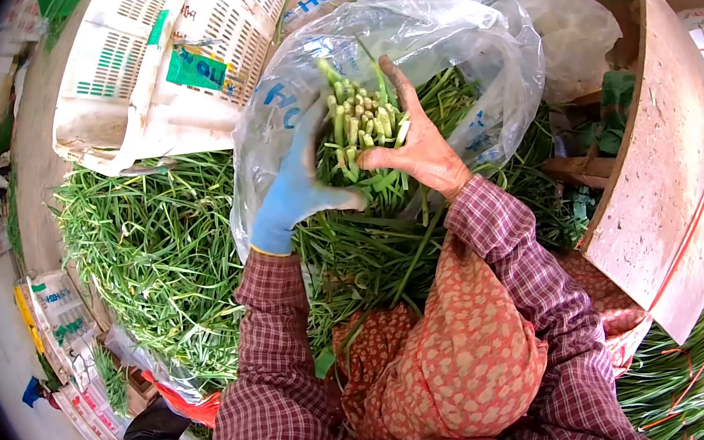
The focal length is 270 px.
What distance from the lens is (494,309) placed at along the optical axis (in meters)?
0.20

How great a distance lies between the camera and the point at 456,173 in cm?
26.6

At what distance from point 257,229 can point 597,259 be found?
1.160ft

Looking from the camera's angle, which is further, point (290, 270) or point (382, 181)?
point (290, 270)

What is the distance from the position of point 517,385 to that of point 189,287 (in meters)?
0.57

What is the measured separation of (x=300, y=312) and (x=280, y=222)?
0.13 metres

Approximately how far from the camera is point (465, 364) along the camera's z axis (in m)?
0.17

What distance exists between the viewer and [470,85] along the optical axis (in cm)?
43.7

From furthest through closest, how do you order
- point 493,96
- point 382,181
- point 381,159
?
1. point 493,96
2. point 382,181
3. point 381,159

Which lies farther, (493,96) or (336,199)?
(493,96)

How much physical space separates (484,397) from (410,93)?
11.26 inches

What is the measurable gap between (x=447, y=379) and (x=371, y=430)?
199 millimetres

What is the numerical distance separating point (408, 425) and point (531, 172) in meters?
0.50

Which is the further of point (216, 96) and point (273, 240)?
point (216, 96)

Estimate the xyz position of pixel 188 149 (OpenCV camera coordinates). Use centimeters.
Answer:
(-30.3, -12.5, 42.6)

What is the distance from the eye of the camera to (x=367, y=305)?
0.48 metres

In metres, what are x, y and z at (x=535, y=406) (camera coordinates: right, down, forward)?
(0.191, 0.205, 0.192)

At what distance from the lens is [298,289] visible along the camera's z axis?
0.34m

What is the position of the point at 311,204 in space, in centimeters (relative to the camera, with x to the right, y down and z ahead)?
(-4.1, -1.6, 27.9)

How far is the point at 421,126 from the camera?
26.6cm

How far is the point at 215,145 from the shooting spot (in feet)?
1.62

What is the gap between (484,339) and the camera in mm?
174

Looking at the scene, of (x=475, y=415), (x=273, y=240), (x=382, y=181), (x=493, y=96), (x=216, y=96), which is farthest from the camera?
(x=216, y=96)
